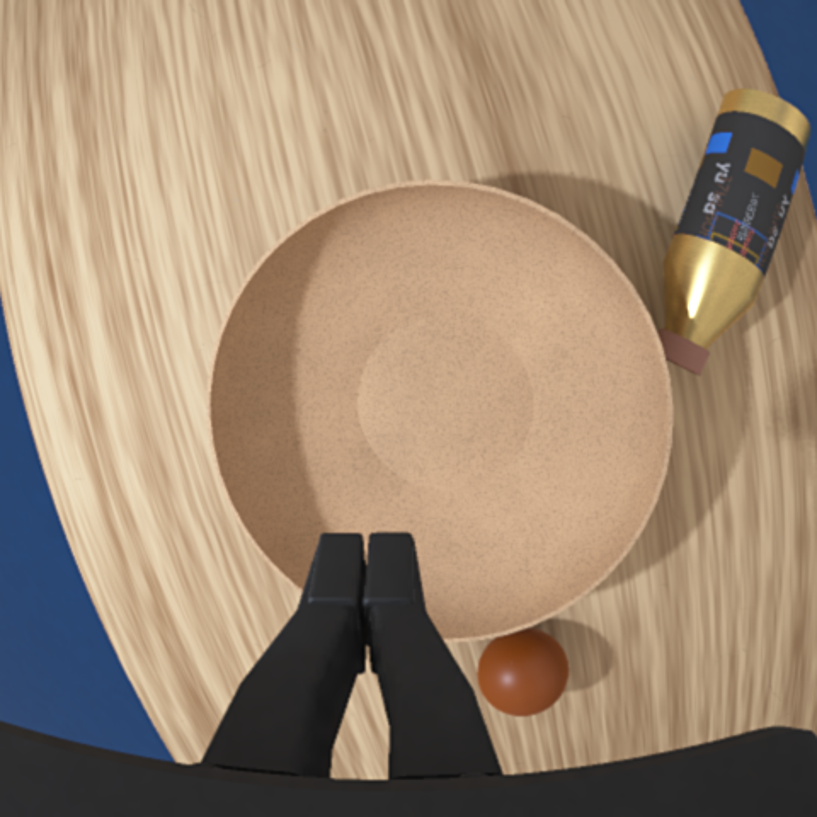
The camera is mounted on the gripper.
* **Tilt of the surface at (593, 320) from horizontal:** 43°
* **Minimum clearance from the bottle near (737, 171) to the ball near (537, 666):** 17.3 centimetres
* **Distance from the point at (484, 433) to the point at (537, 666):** 13.8 centimetres
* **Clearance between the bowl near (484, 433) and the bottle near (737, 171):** 1.3 centimetres
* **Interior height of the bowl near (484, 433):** 6.7 centimetres
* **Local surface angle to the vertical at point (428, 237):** 48°
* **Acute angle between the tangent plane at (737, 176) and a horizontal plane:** 28°
